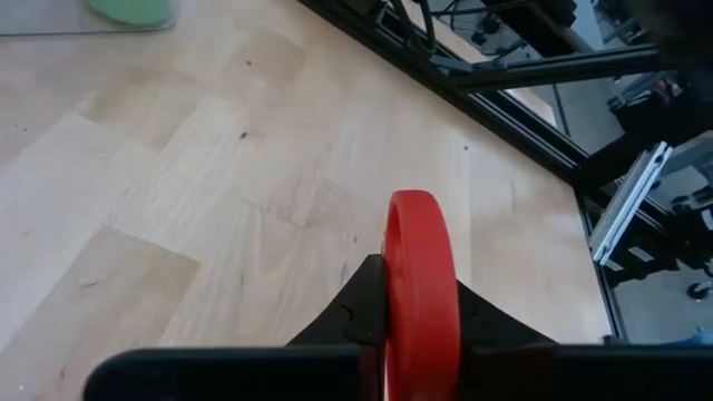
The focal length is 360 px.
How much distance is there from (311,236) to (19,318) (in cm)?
13.7

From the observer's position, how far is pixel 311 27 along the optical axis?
1.116ft

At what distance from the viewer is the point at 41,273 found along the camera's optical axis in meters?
0.150

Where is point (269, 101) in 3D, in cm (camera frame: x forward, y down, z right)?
(26.5, -7.5, -6.7)

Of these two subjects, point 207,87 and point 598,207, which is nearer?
point 207,87

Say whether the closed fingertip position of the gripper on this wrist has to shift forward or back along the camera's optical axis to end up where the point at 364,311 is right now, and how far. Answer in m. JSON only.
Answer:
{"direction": "back", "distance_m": 0.039}

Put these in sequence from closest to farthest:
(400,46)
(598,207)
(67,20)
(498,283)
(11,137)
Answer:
(11,137) → (67,20) → (498,283) → (400,46) → (598,207)

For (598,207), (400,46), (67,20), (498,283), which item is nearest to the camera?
(67,20)

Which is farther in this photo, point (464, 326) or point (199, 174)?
point (199, 174)

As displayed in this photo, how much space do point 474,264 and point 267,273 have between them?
0.172m

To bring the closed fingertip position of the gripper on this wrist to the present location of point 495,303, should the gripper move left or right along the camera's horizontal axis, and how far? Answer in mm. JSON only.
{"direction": "right", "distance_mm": 97}

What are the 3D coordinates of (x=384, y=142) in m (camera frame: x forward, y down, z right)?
(0.312, -0.054, 0.022)

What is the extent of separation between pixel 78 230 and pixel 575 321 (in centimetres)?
37.9

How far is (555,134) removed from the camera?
0.473 meters

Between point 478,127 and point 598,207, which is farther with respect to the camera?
point 598,207

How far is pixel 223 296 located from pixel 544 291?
0.916 ft

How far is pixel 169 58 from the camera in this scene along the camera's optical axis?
9.39 inches

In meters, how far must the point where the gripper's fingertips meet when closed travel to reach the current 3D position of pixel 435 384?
0.048

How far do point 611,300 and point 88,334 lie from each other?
1.460 ft

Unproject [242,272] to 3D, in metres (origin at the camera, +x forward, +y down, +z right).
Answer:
(0.195, 0.037, -0.063)

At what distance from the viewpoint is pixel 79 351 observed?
0.145 m

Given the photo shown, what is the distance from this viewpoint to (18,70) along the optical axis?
7.30 inches

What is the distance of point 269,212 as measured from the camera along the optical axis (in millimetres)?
221

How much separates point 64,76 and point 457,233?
283 mm

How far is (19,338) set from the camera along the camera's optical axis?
13.8 centimetres

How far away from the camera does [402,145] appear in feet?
1.062

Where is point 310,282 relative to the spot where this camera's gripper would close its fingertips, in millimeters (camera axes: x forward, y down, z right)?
(102, 27, -39)
